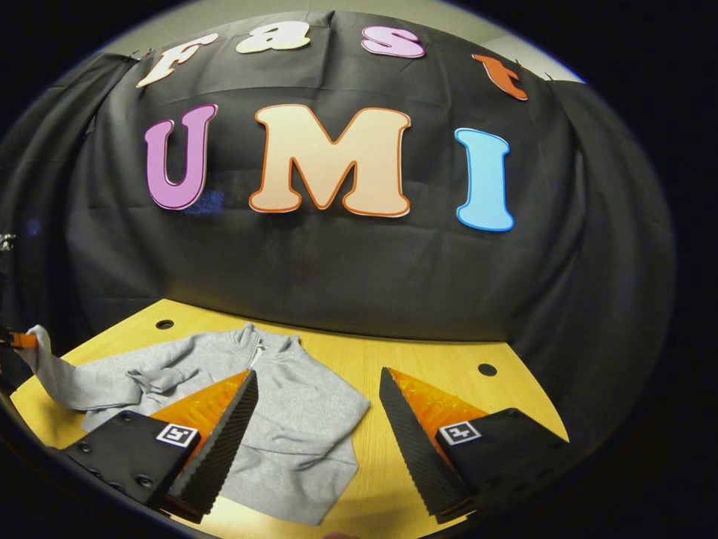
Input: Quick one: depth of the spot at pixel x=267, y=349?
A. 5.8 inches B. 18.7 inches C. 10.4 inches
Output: B. 18.7 inches
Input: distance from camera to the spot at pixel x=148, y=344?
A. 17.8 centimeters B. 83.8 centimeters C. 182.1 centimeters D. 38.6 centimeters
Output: D. 38.6 centimeters
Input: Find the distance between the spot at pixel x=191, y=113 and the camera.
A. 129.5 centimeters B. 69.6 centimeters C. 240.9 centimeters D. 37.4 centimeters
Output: D. 37.4 centimeters
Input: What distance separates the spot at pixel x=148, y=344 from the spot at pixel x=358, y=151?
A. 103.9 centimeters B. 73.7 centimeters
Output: B. 73.7 centimeters
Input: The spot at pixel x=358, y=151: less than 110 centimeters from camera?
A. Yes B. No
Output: A. Yes
